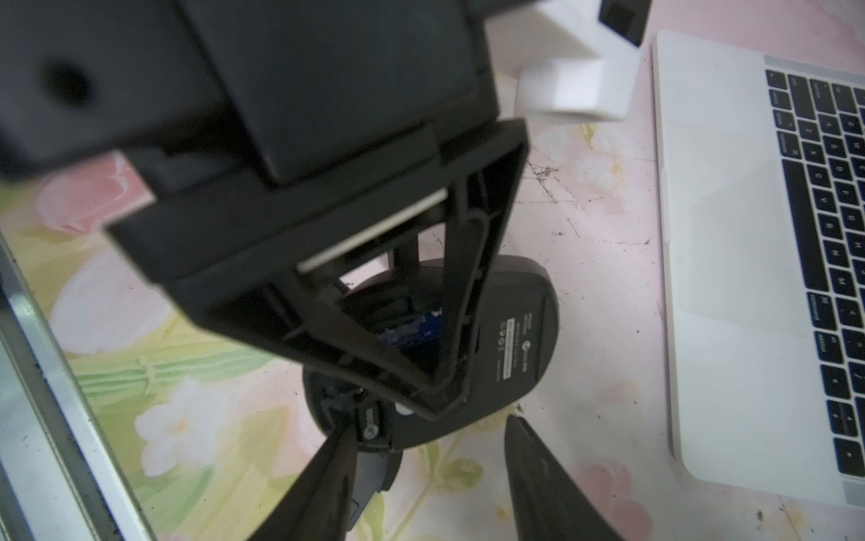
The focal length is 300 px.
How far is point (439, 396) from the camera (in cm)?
9.3
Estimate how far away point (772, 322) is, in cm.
19.3
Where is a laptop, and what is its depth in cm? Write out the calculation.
Pixel: (761, 119)
Opposite edges: (759, 52), (759, 489)
Size in pixels = 489 - 52 = 437 px
Physical size ≈ 31.0 cm
Depth = focal length * physical size / size in pixels = 300 * 31.0 / 437 = 21.3 cm
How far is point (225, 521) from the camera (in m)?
0.151
